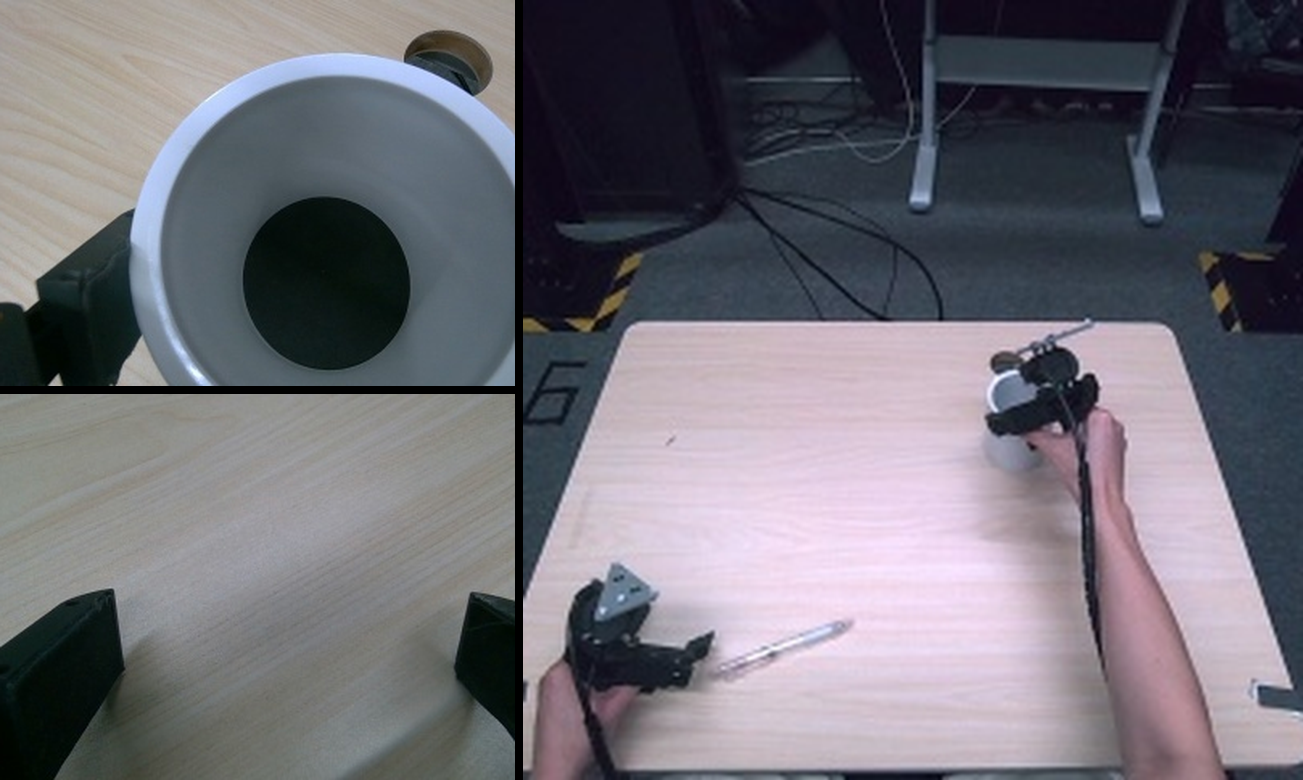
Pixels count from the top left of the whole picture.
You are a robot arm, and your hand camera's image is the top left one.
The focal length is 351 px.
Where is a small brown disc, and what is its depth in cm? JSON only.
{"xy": [448, 50], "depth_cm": 20.8}
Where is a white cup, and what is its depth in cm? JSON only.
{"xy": [346, 217], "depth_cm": 14.7}
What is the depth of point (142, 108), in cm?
19.6
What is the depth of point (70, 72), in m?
0.207
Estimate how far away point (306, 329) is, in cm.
13.5
